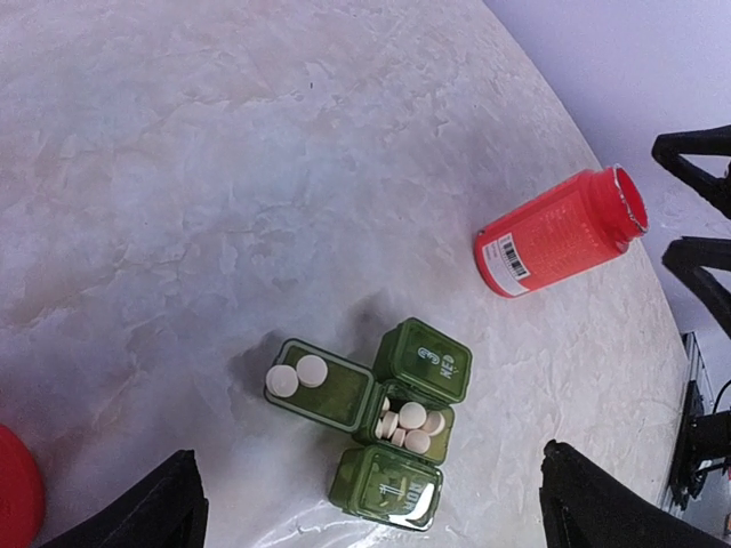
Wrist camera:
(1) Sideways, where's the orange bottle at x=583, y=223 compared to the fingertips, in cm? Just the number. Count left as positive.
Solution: -11.1
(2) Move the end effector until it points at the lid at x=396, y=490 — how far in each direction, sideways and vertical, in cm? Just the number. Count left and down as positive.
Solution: -1.0, 5.0
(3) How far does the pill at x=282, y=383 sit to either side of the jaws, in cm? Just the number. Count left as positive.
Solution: 3.2
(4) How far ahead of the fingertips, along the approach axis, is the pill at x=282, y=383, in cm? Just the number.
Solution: 5.0
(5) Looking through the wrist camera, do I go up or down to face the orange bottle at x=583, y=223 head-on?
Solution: up
